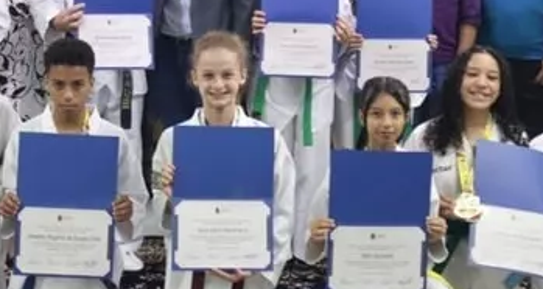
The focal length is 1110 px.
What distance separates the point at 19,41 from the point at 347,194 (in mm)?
1859

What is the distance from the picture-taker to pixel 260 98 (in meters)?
4.13

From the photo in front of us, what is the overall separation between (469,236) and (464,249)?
0.41ft

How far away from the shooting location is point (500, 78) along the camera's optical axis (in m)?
3.37

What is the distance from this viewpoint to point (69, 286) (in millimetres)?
3199

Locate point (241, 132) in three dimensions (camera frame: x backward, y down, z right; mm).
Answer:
(-3030, -32, -81)

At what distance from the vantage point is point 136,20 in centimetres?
394

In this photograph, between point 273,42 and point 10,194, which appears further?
point 273,42

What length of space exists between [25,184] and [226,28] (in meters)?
1.39

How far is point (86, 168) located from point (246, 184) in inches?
17.5

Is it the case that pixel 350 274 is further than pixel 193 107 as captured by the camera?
No

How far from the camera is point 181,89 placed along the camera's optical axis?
436 cm

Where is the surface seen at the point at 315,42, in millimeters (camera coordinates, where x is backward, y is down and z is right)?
(-3957, -363, 155)

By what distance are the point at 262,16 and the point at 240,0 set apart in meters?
0.23

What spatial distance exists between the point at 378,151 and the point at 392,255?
29cm

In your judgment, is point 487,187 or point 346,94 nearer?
point 487,187

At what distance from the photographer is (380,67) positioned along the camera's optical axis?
407 centimetres

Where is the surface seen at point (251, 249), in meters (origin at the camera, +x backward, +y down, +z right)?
(-3.05, 0.29, -0.06)

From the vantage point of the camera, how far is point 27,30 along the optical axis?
14.2 ft

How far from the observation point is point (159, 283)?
422 centimetres

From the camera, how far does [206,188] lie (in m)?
3.04
